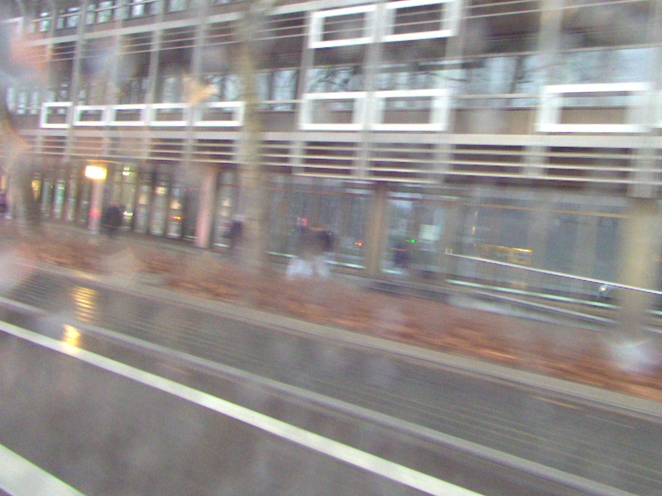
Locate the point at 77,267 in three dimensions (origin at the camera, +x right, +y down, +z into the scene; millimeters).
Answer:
(-5880, 456, 13117)

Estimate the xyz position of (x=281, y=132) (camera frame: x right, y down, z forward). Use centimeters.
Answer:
(-152, -353, 1719)

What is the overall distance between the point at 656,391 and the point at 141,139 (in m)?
21.6

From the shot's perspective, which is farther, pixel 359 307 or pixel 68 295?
pixel 68 295

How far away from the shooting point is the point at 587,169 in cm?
1180

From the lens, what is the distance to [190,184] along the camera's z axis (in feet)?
86.1

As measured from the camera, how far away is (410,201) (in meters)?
15.9

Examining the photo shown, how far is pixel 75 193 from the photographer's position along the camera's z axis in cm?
3240

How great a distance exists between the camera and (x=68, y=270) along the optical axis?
12854 mm

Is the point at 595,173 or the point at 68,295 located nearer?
the point at 68,295

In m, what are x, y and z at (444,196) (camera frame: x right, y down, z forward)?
(3.57, -1.57, 16.34)

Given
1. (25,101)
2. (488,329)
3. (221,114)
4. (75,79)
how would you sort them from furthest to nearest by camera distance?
(25,101) > (75,79) > (221,114) > (488,329)

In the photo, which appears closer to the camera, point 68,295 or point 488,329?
point 488,329

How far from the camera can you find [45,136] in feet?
83.0

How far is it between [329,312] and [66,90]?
2664cm

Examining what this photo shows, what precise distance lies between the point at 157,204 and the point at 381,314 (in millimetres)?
21366

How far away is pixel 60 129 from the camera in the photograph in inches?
971

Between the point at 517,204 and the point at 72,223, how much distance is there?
24.9 m

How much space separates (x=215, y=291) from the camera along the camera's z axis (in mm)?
10327

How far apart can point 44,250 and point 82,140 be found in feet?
34.2

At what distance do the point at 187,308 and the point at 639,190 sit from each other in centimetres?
1036

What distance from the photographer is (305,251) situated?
1406cm

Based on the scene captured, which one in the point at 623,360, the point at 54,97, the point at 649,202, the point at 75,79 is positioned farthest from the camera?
the point at 54,97
